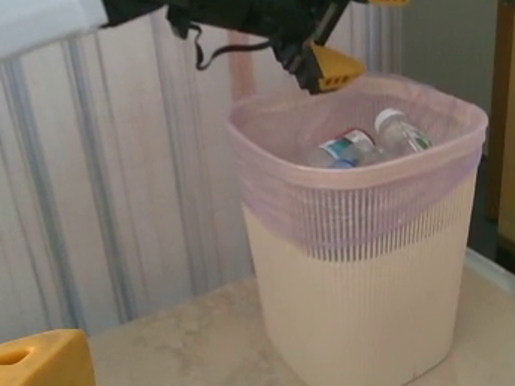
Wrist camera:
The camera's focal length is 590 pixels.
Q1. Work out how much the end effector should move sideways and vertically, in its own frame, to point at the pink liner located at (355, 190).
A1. right 1.6 in and down 7.8 in

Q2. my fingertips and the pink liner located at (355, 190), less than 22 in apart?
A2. yes

